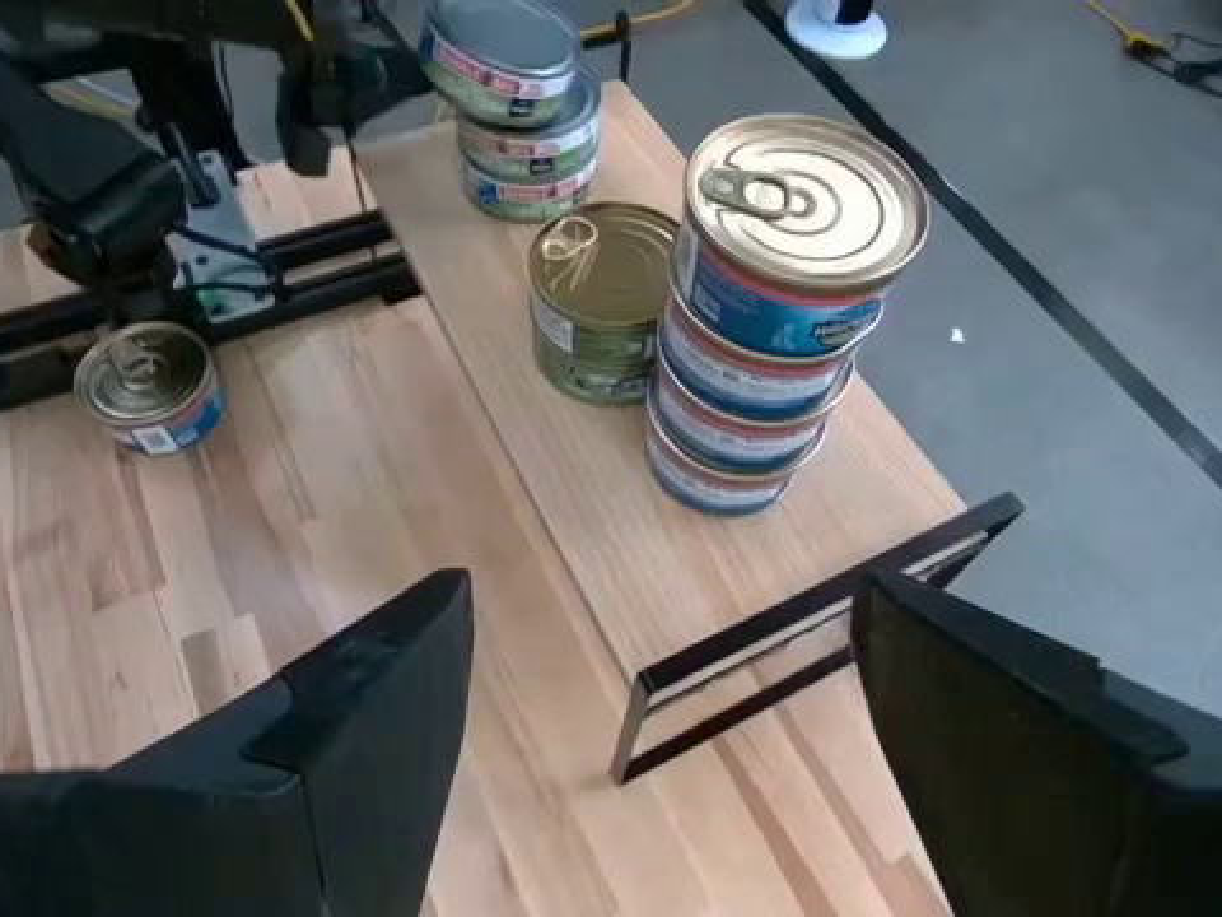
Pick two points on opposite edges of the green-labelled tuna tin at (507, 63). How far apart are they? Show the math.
True size ≈ 8.3 cm
Edge pixels: (421, 63), (576, 63)
Size in the image = 576 − 421 = 155 px
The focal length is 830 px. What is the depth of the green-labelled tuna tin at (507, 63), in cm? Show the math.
Depth = focal length × true size / size in the image = 830 × 8.3 / 155 = 44.4 cm
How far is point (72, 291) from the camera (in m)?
0.640
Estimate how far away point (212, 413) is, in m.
0.575
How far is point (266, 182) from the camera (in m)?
0.716
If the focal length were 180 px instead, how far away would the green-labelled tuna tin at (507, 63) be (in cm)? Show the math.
Depth = focal length × true size / size in the image = 180 × 8.3 / 155 = 9.6 cm
